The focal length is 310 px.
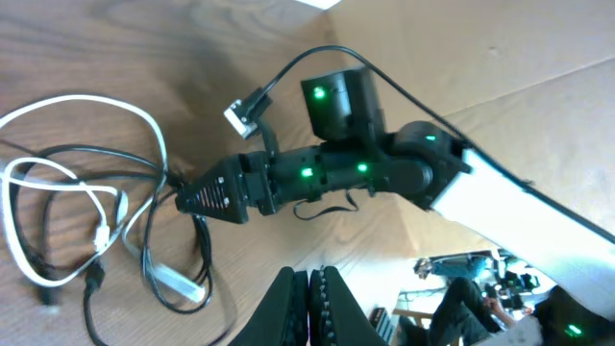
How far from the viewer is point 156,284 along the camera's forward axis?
0.326m

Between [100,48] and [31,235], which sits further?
[100,48]

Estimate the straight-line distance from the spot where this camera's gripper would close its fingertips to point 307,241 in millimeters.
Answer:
475

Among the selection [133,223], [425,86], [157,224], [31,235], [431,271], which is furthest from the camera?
[431,271]

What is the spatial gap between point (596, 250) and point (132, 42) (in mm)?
523

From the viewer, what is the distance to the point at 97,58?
0.335m

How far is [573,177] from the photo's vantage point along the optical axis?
744 millimetres

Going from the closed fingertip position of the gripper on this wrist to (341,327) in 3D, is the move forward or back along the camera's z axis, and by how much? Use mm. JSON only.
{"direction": "back", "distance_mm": 35}

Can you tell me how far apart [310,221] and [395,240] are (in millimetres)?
419

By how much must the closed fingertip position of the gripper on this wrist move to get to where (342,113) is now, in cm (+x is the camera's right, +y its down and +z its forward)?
(3.2, -8.9, 19.7)

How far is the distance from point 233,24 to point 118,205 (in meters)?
0.378

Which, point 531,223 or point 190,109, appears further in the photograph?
point 190,109

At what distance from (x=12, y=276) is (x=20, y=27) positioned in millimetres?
222

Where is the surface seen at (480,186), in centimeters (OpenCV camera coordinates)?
(14.9, 1.2, 27.0)

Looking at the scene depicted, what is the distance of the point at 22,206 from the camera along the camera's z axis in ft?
0.833

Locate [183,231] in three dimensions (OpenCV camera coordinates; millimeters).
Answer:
(-149, 68, 366)

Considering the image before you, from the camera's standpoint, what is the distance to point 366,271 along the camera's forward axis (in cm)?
71.6

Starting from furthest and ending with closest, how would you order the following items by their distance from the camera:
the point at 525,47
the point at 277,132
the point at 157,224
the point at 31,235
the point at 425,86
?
1. the point at 425,86
2. the point at 525,47
3. the point at 277,132
4. the point at 157,224
5. the point at 31,235

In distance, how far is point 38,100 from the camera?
28.2cm

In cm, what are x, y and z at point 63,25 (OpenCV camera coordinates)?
(-25.1, -15.1, 31.5)

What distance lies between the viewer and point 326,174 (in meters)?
0.320

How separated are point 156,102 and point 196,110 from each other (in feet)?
0.193

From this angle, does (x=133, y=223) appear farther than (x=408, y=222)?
No

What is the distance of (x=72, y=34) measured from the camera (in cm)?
32.0

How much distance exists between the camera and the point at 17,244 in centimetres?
24.6

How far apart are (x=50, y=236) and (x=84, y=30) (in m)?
0.220

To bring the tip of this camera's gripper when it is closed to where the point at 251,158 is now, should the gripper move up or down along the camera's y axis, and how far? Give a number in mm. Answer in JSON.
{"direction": "up", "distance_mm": 49}
